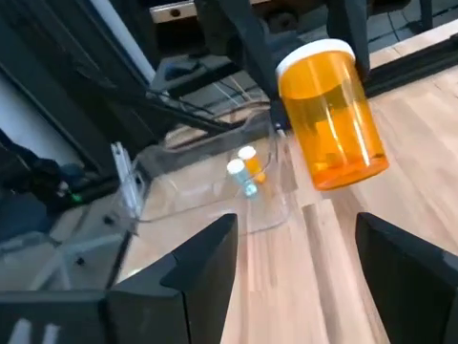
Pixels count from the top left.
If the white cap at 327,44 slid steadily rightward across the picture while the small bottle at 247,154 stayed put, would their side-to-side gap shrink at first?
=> No.
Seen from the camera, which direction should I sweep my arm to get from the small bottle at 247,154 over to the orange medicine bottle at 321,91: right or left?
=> Right.
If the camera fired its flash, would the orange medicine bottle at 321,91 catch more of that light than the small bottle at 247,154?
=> Yes.
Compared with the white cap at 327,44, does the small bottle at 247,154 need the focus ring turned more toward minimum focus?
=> No.
